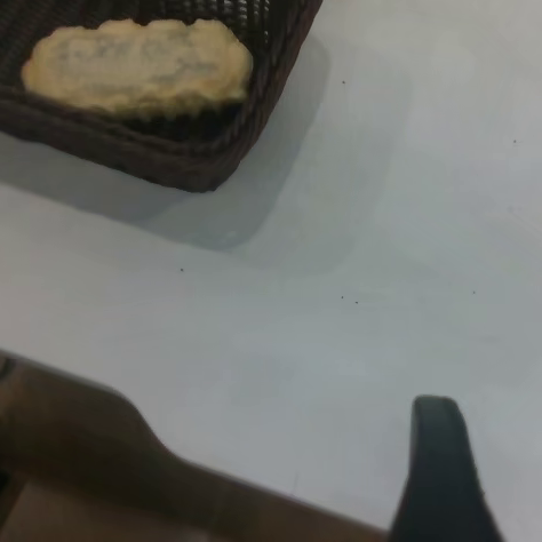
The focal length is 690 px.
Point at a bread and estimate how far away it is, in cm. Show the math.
Pixel: (168, 68)
Opposite edges: (23, 69), (250, 69)
Apparent size = 250 - 23 = 227 px
Real size ≈ 14.9 cm
Depth = focal length × real size / apparent size = 690 × 14.9 / 227 = 45.3 cm
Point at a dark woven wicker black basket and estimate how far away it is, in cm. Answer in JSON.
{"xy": [191, 153], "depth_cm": 38.2}
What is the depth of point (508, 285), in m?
0.47
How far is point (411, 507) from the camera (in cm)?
9.0
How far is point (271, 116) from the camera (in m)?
0.52
